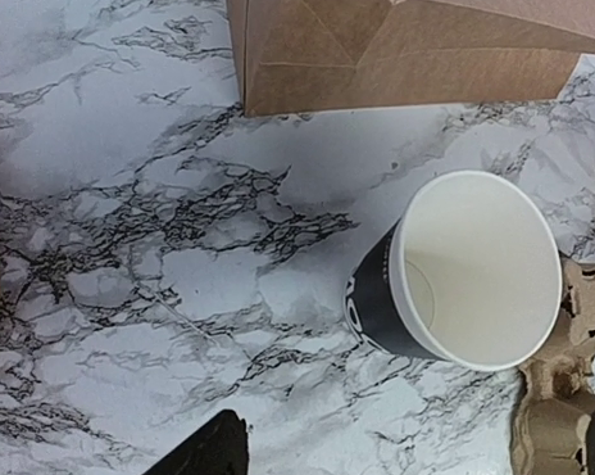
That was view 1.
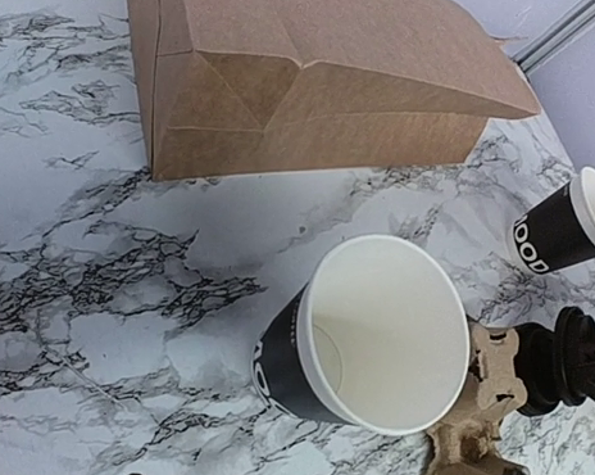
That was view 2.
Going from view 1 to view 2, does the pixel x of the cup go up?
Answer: No
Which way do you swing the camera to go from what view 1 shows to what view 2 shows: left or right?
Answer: Right
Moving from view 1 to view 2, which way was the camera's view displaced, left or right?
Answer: Right
